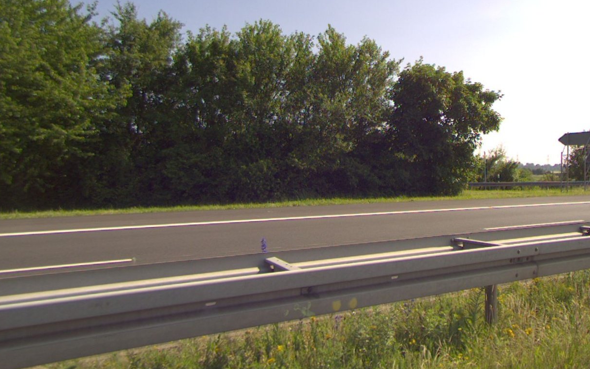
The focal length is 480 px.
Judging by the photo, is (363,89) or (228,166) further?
(363,89)

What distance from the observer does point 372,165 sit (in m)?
21.4

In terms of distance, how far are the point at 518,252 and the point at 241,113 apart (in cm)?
1860

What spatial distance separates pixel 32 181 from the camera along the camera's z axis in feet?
70.6

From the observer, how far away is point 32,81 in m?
21.9

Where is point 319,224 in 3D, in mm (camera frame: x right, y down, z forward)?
(595, 912, 11408)

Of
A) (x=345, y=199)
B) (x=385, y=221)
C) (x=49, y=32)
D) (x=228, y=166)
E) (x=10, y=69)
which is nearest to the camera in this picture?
(x=385, y=221)

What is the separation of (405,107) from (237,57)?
8061mm

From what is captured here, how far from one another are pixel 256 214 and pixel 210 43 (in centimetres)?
1317

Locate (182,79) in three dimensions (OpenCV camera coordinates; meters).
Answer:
(-5.38, -4.90, 23.57)

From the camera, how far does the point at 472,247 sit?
4.24 metres

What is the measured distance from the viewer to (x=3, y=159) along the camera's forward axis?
71.1 feet

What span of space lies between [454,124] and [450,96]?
284cm

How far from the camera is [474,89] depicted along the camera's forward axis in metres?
23.5

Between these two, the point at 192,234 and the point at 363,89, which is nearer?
the point at 192,234

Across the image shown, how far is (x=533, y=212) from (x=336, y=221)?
608 centimetres

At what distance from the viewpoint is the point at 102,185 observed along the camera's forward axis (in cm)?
2373

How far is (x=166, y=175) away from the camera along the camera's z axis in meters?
24.1

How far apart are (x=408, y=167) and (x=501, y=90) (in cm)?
608

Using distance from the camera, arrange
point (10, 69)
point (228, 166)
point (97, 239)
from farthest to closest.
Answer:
point (10, 69) > point (228, 166) > point (97, 239)

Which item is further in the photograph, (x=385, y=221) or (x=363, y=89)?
(x=363, y=89)

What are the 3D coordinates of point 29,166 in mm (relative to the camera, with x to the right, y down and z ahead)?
(-11170, -772, 21516)

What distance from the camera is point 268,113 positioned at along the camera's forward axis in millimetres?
23213
